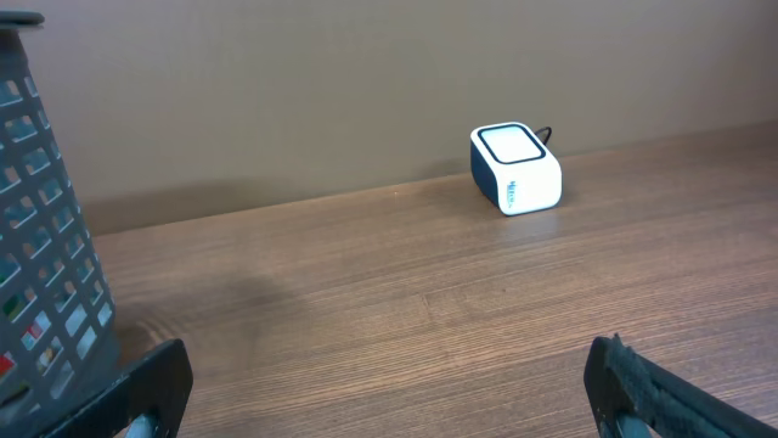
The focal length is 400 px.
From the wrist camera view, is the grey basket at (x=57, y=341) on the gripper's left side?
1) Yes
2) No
1
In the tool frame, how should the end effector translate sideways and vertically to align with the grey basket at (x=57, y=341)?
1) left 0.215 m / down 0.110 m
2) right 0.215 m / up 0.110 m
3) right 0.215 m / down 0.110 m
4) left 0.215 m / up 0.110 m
1
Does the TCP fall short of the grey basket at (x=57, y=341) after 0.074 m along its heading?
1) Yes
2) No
1
